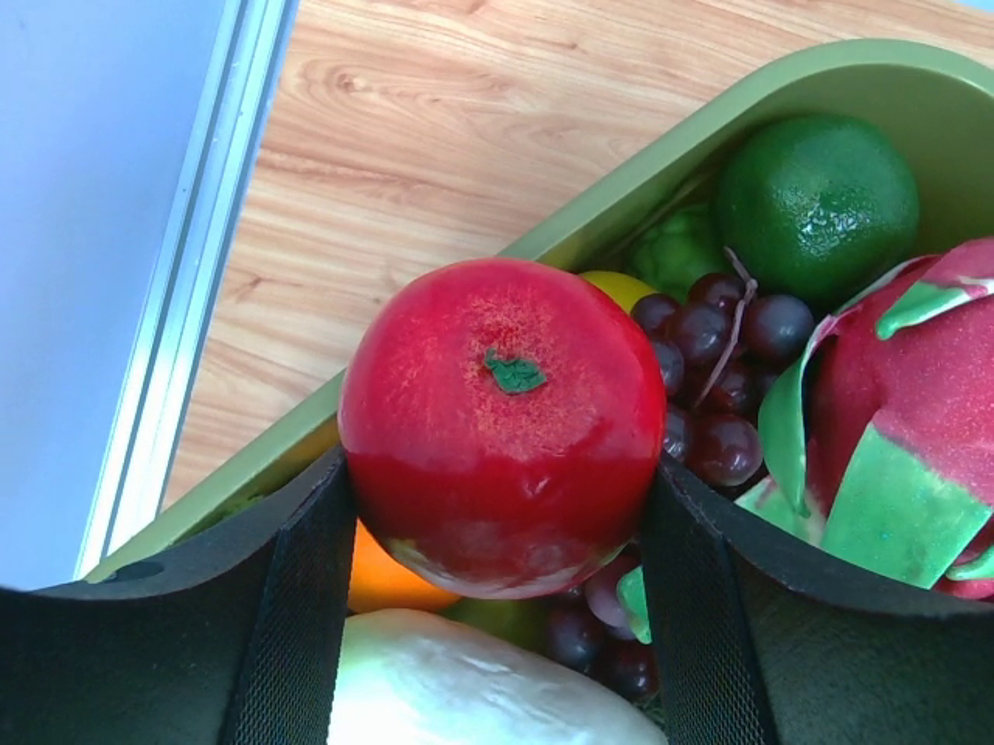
Query: Lateral offset direction of the pink dragon fruit at pixel 881,477 relative to the TCP: left or right?
Result: right
Query: Measure the gap from the fingertips to the red round fruit at pixel 502,412. Answer in cm. Leave out the unit.
Result: 4.4
